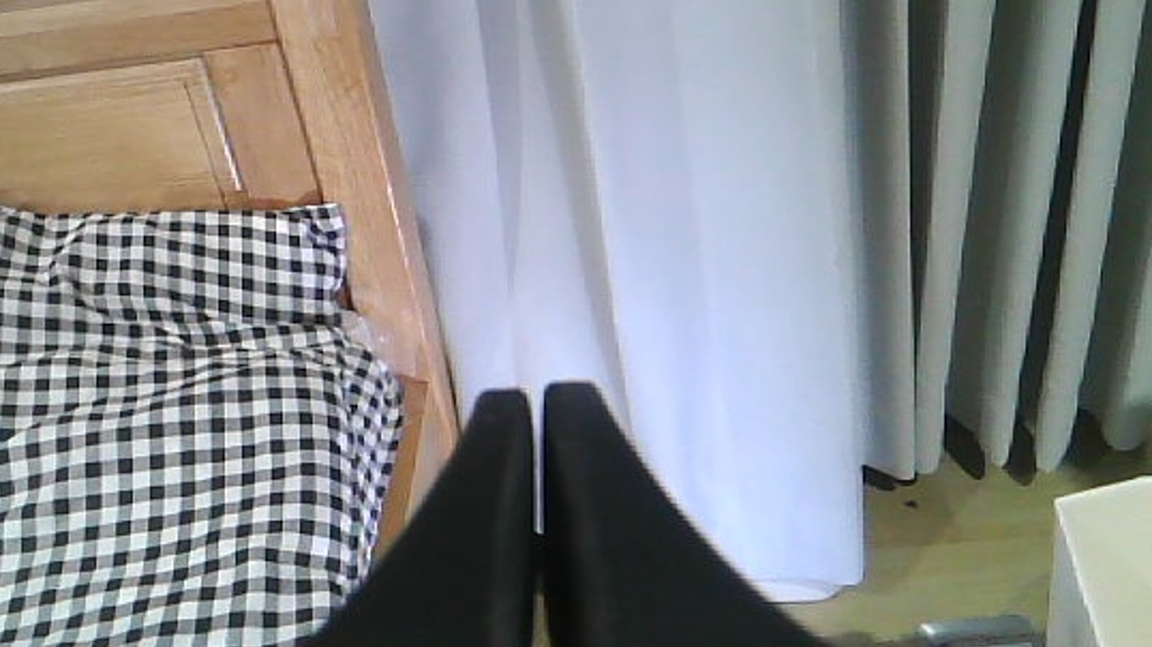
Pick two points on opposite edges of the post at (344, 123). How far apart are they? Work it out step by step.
Actual span ~ 7.1 cm
Edge pixels: (304, 133), (388, 114)
Span in the image = sqrt((388 - 304)**2 + (133 - 114)**2) = 86 px
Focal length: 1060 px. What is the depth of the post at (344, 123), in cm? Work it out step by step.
Distance = focal length * actual span / span in the image = 1060 * 7.1 / 86 = 87.5 cm
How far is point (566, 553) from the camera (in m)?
0.090
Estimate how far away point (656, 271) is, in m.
0.997
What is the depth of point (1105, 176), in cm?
109.6
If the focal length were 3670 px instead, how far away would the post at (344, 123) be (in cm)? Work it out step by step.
Distance = focal length * actual span / span in the image = 3670 * 7.1 / 86 = 303.0 cm
